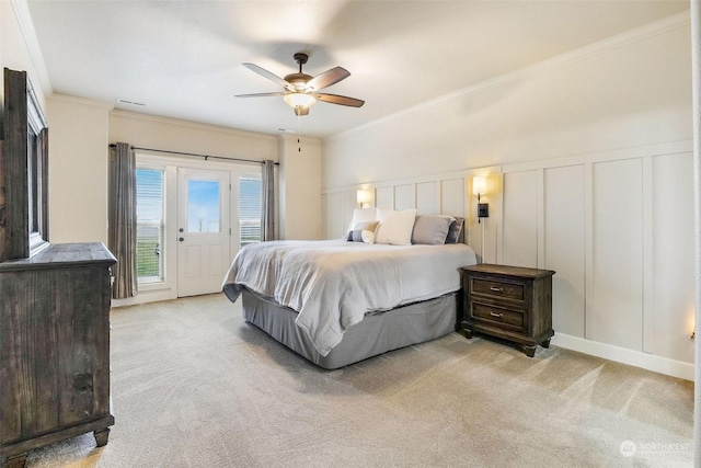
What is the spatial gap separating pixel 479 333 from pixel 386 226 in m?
1.57

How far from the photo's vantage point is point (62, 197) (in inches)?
165

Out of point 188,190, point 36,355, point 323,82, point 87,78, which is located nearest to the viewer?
point 36,355

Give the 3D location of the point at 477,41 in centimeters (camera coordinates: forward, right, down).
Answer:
(287, 109, -166)

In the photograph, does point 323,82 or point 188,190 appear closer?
point 323,82

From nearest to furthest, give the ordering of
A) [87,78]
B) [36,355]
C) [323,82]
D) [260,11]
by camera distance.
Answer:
1. [36,355]
2. [260,11]
3. [323,82]
4. [87,78]

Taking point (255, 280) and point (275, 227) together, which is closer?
point (255, 280)

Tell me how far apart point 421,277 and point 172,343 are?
98.7 inches

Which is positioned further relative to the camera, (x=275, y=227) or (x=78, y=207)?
(x=275, y=227)

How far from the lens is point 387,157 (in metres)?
5.07

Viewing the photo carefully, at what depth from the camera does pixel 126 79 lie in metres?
3.68

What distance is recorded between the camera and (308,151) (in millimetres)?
6336

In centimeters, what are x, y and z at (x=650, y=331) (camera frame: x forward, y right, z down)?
(269, 242, 79)

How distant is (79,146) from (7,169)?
3155 mm

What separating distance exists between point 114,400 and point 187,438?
0.79 m

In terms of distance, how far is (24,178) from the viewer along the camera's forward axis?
1.80 meters

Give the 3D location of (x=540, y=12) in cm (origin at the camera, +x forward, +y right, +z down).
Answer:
(249, 142, -166)

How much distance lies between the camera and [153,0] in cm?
236

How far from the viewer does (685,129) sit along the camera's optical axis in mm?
2516

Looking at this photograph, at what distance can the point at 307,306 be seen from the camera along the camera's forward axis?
2.48 meters

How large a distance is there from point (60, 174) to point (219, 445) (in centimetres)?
423

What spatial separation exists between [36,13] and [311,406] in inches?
139

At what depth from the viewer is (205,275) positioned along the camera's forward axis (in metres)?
5.56
